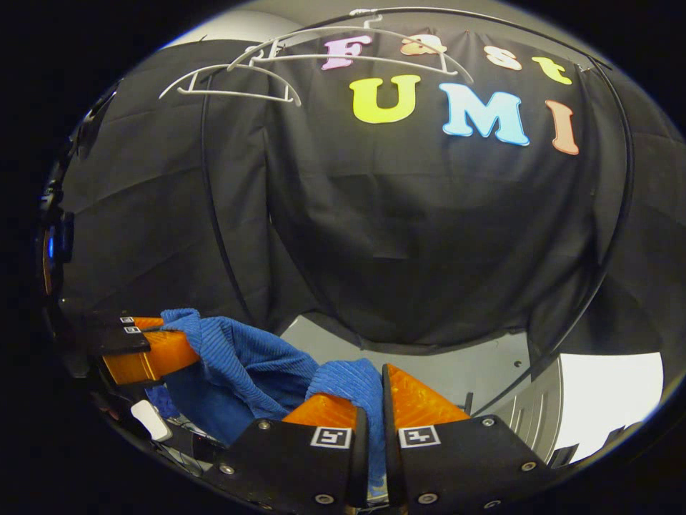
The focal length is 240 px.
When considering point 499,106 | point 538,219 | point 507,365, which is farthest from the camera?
point 507,365

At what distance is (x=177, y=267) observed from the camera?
895 mm

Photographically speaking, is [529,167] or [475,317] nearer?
[529,167]

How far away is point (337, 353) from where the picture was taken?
3.661 feet

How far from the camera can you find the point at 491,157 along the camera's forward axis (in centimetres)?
65.0

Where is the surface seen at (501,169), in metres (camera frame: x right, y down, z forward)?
(0.584, -0.390, 0.651)

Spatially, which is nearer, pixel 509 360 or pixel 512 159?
pixel 512 159

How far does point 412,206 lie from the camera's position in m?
0.822

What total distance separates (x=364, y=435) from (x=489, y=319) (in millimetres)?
1234

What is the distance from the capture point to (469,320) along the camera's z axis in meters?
1.005

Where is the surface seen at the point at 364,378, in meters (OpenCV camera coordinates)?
(0.009, 0.075, 0.108)

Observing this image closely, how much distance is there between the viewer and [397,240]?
88.9 cm

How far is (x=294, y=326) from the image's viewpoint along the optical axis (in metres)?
1.273

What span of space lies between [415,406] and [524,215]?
0.960m

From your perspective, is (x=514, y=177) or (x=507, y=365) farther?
(x=507, y=365)

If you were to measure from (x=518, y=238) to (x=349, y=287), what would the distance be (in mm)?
793

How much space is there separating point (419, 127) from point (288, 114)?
1.956 ft

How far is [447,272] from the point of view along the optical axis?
35.41 inches

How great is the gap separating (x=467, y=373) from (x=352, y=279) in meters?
0.805

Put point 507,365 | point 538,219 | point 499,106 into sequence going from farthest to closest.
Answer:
1. point 507,365
2. point 538,219
3. point 499,106

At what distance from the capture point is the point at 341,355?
1107mm

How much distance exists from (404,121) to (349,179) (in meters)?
0.349

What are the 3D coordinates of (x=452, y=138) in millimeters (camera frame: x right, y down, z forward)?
(392, -516, 680)
